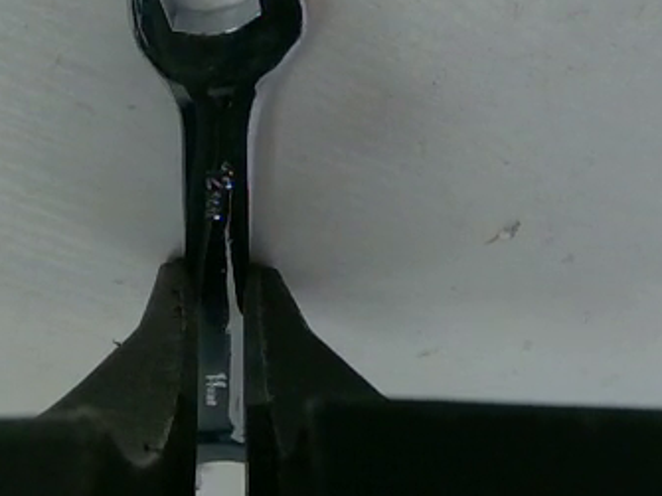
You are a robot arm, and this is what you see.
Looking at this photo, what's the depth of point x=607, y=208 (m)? I'd say 0.140 m.
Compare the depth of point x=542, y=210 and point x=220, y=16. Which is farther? The farther one is point x=542, y=210.
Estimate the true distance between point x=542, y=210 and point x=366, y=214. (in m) About 0.030 m, straight-line.
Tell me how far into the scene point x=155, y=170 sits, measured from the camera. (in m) I'd say 0.126 m.
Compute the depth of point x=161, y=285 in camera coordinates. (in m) 0.131 m.
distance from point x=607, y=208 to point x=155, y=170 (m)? 0.078 m
